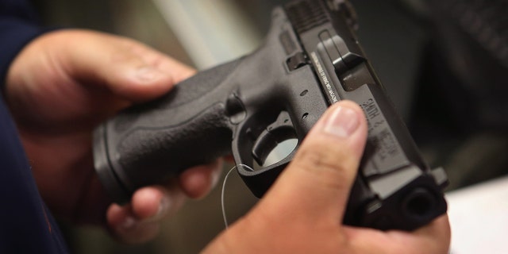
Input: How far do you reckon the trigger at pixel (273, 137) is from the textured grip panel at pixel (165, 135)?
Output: ~6.2 cm
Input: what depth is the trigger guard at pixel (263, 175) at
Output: ~32.8 cm
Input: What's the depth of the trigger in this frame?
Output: ~35.5 cm
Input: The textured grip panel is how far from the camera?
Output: ~37.7 cm
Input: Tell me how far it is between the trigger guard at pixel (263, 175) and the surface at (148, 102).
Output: ~10.5 cm
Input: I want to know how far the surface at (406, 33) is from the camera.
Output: ~55.4 cm
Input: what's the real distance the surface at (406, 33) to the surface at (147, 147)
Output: ~26.5 cm
